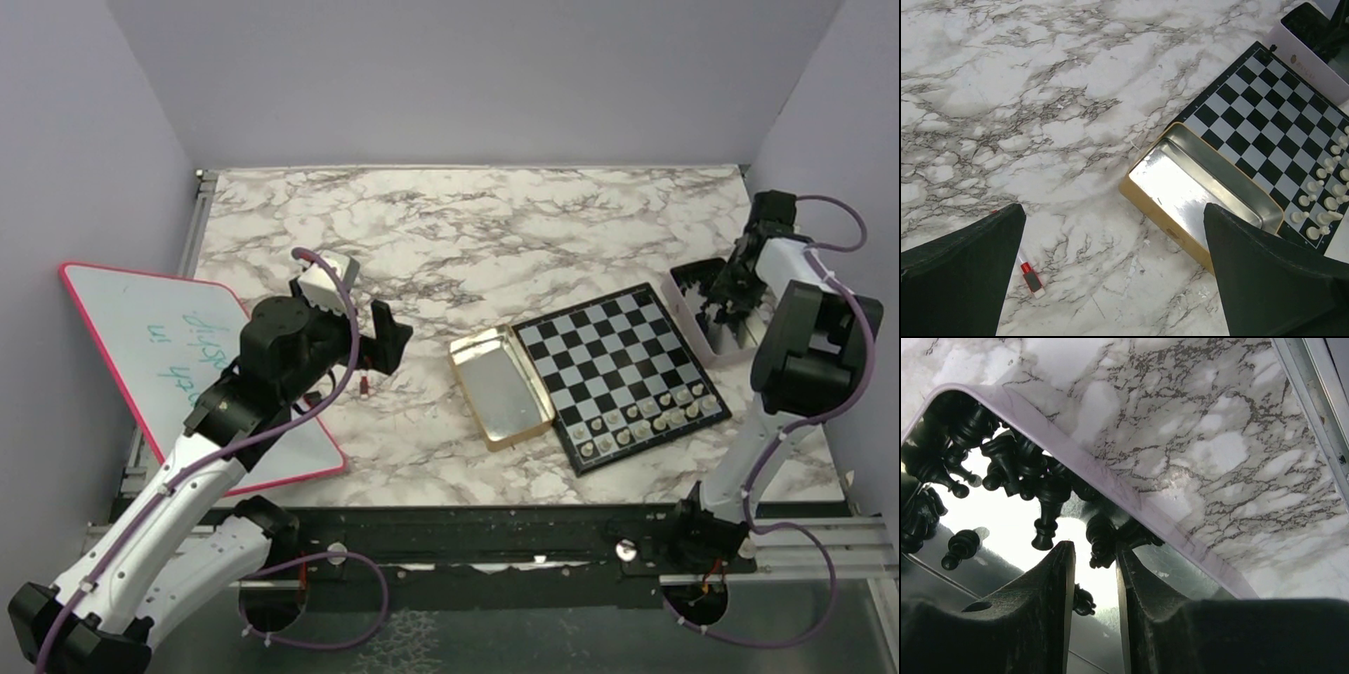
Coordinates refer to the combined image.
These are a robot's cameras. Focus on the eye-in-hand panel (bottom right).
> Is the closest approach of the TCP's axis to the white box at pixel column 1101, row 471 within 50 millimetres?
yep
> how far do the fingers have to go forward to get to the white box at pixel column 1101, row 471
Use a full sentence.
The white box at pixel column 1101, row 471 lies ahead of the gripper tips, along the gripper axis, by 3.2 centimetres.
